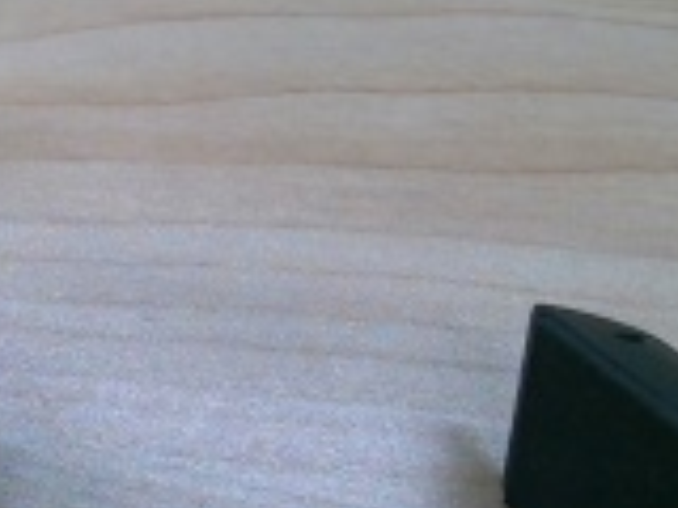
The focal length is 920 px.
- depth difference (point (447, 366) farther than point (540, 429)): 1.0 in.
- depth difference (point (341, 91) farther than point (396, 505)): 1.3 in.
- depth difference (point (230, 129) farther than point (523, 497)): 1.0 in.
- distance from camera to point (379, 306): 4.7 in.
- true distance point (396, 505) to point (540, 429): 0.9 in.
